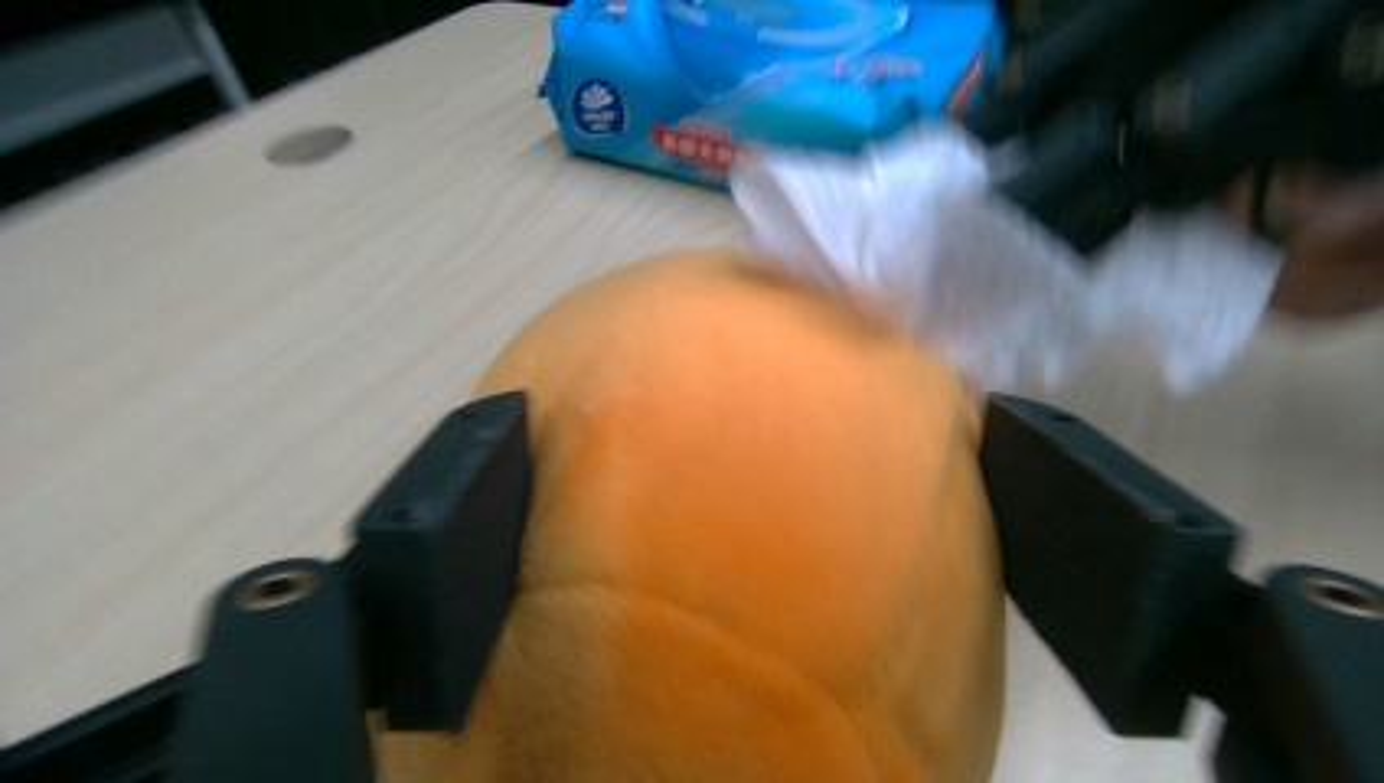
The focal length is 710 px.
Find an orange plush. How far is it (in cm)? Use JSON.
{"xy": [752, 637], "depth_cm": 7.2}
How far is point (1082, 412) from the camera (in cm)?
23.6
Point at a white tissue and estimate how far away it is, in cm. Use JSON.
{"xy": [886, 223], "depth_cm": 10.6}
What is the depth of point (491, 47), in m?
0.51
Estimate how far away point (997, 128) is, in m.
0.13
